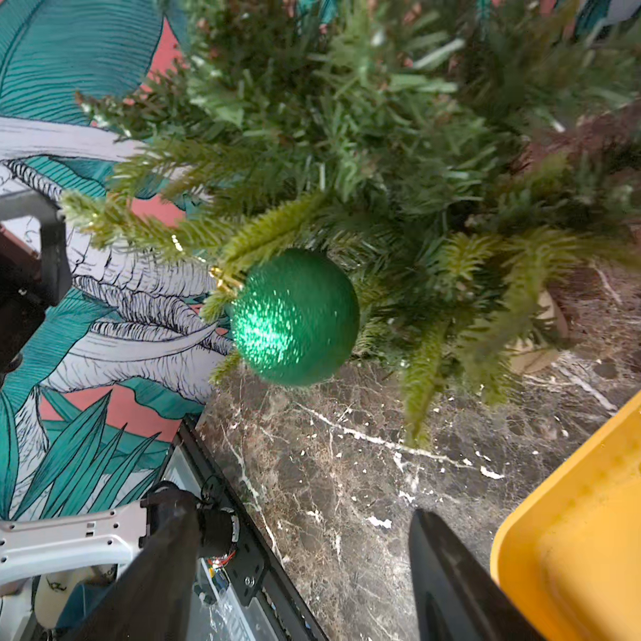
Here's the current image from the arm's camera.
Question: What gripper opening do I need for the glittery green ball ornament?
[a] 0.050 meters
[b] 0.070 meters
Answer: a

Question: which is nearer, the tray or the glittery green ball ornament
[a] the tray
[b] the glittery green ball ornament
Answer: b

